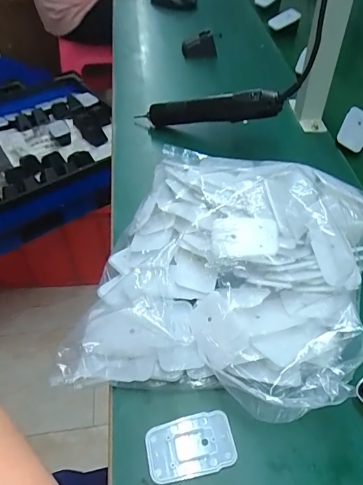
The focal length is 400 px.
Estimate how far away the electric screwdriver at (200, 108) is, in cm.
60.0
